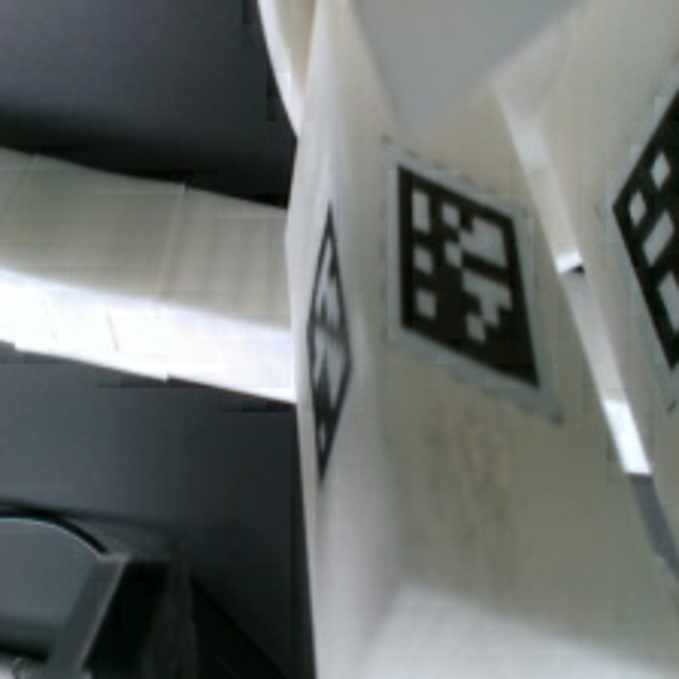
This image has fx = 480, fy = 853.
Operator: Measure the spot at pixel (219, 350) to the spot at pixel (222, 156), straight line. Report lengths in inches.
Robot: 1.4
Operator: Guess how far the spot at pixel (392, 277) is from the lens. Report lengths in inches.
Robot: 2.8
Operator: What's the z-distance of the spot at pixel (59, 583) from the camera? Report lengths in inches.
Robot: 12.4
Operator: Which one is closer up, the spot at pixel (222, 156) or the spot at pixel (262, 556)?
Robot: spot at pixel (222, 156)
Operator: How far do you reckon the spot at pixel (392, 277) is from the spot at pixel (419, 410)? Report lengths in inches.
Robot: 0.5
